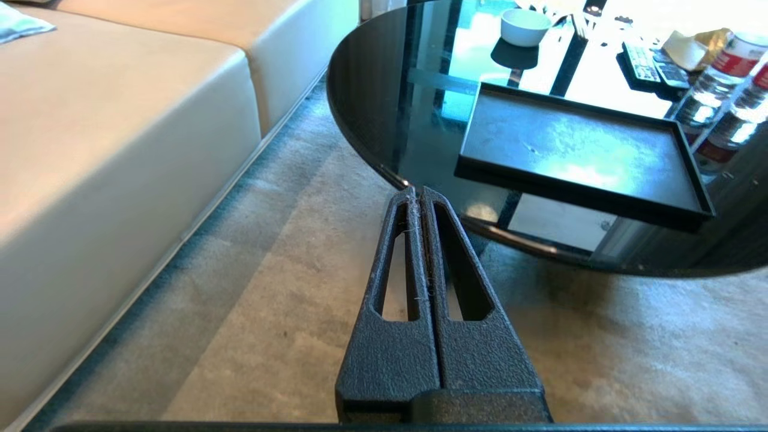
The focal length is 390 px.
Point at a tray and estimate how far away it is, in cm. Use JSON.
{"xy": [576, 150], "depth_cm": 62.4}
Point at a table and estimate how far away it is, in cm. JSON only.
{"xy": [384, 108], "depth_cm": 68.6}
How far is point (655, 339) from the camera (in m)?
0.89
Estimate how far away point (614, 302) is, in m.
0.94
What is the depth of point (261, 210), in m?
1.10
